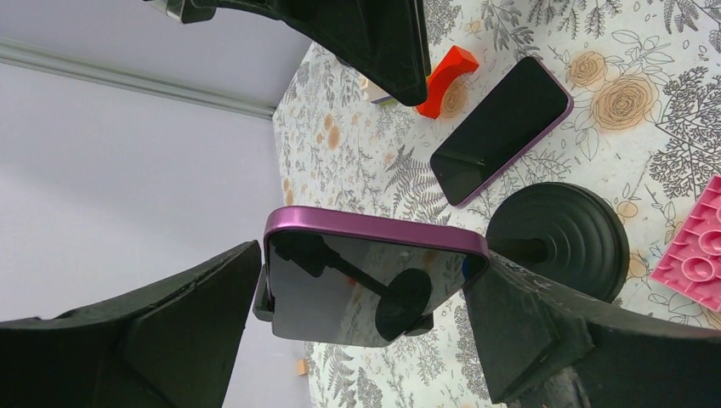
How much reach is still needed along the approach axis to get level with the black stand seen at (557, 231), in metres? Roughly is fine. Estimated 0.09 m.
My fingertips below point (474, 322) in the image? No.
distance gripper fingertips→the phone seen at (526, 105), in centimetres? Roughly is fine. About 25 cm straight-line.
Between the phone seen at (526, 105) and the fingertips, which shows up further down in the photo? In the photo, the fingertips appear further down.
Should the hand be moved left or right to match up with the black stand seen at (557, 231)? Going by the photo, right.
